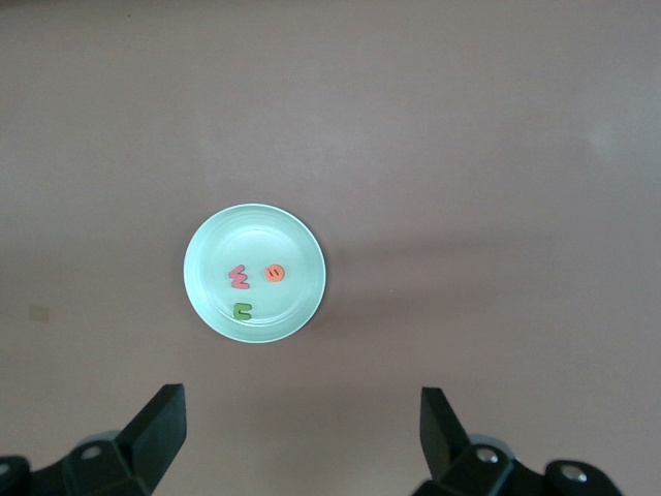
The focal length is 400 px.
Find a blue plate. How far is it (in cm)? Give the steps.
Pixel: (253, 262)
Edges: (184, 273), (324, 273)
Span in the image = 324 - 184 = 140 px
Physical span ~ 19.7 cm
Depth = focal length * physical span / span in the image = 400 * 19.7 / 140 = 56.3 cm
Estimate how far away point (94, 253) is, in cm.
58.3
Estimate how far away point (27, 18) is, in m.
0.541
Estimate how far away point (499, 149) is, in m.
0.558
